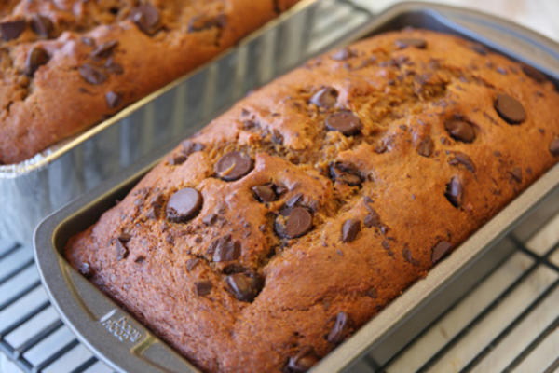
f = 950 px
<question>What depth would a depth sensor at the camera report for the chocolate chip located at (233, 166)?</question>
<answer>~32.2 cm</answer>
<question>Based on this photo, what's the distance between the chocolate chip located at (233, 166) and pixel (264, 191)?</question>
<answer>~1.7 cm</answer>
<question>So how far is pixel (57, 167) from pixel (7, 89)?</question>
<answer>~3.9 cm</answer>
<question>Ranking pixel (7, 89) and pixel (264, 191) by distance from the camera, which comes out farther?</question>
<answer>pixel (7, 89)</answer>
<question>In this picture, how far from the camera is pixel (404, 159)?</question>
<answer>~32.6 cm</answer>
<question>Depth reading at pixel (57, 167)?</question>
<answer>~35.4 cm</answer>
